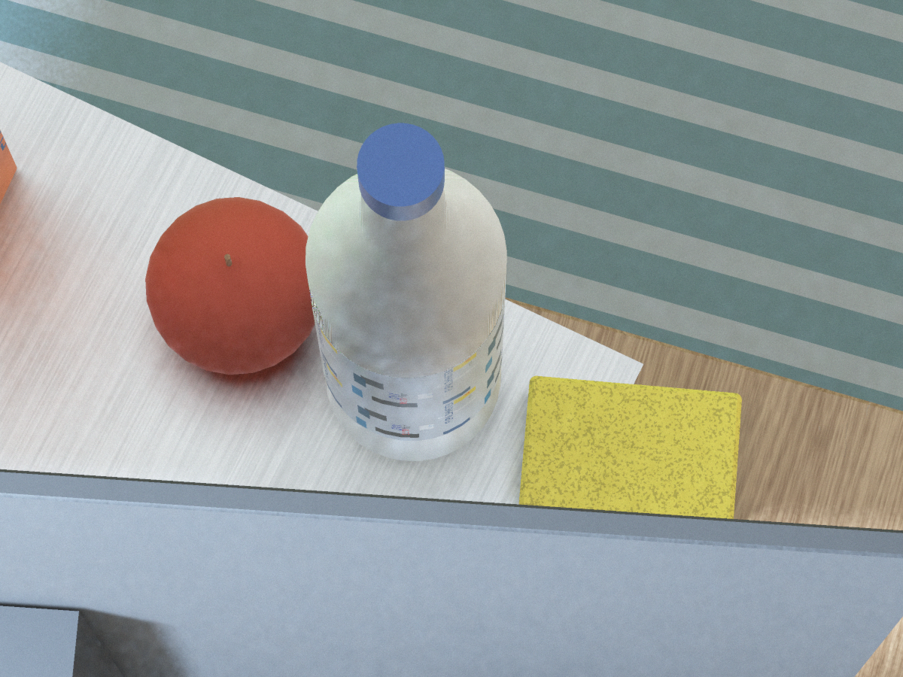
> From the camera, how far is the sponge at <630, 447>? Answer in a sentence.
From the viewpoint of this photo, the sponge at <630, 447> is 1.35 m away.
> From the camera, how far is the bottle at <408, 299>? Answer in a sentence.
From the viewpoint of this photo, the bottle at <408, 299> is 1.17 m away.
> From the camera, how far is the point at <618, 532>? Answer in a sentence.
From the viewpoint of this photo, the point at <618, 532> is 0.90 m away.
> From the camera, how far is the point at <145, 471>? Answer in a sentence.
From the viewpoint of this photo, the point at <145, 471> is 1.38 m away.
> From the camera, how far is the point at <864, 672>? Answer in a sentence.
From the viewpoint of this photo, the point at <864, 672> is 1.36 m away.
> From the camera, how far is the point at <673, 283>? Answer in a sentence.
From the viewpoint of this photo, the point at <673, 283> is 2.34 m away.
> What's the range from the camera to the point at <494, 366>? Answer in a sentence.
The camera sees the point at <494, 366> at a depth of 1.30 m.
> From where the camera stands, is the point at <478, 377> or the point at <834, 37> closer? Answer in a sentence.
Looking at the point at <478, 377> and the point at <834, 37>, the camera sits closer to the point at <478, 377>.
